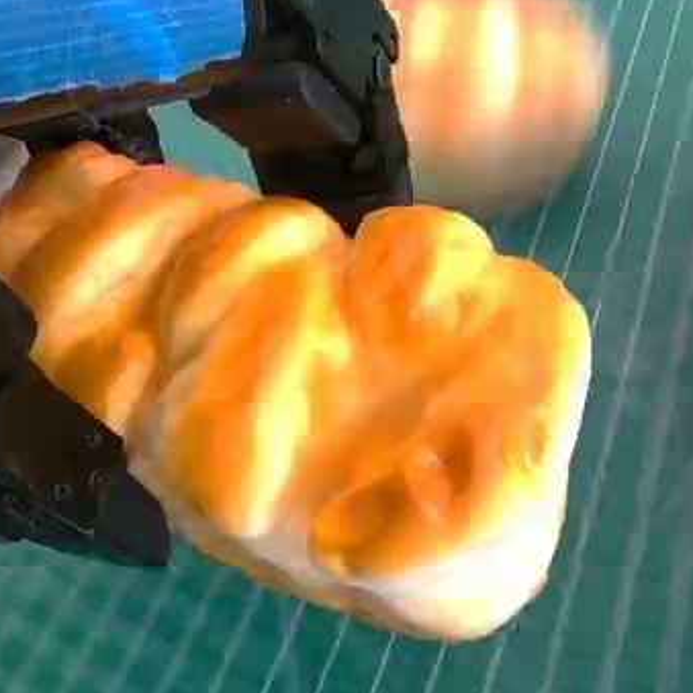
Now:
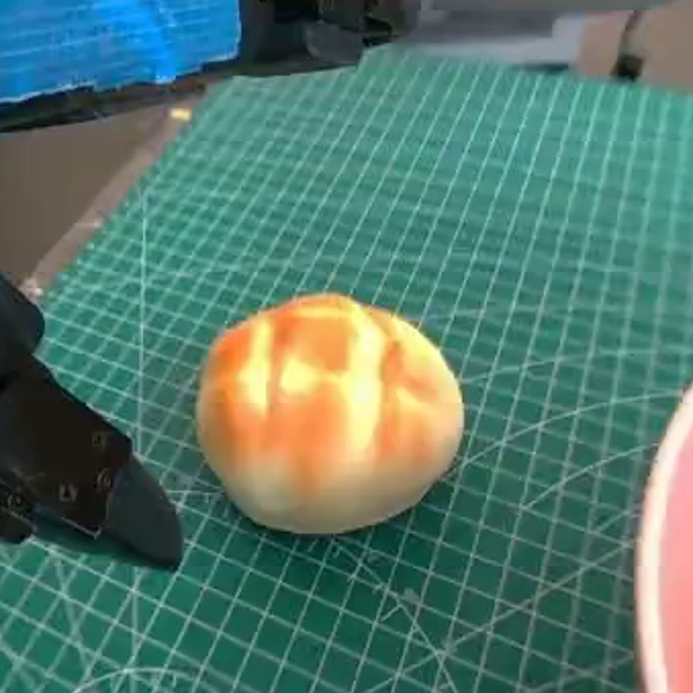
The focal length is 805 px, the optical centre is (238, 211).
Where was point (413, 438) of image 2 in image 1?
[553, 87]
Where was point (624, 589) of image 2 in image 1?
out of view
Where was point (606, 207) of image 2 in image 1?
out of view
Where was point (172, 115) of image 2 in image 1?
out of view
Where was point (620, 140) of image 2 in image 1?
out of view
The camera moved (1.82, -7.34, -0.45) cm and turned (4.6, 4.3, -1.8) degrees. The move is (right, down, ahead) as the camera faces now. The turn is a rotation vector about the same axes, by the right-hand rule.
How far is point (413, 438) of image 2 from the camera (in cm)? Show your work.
Match in image 1: (553, 87)
Lens distortion: small
Without the rotation = (553, 87) rotated by (-4.6, -4.3, 1.8) degrees = (485, 164)
Disparity in y = 164 - 438 = -274 px
Pixels from centre = 164 - 211 = -47 px
Depth = (focal length · move down - pixels from centre · move ahead) / disparity = (805 · (-7.34) - (-47) · (-0.45)) / (-274) = (-5908.7 - 21.15) / (-274) = -5929.85 / (-274) = 21.6 cm
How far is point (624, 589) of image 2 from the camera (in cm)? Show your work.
Match in image 1: out of view, so can't triangulate
Estimated depth ≈ 21.3 cm
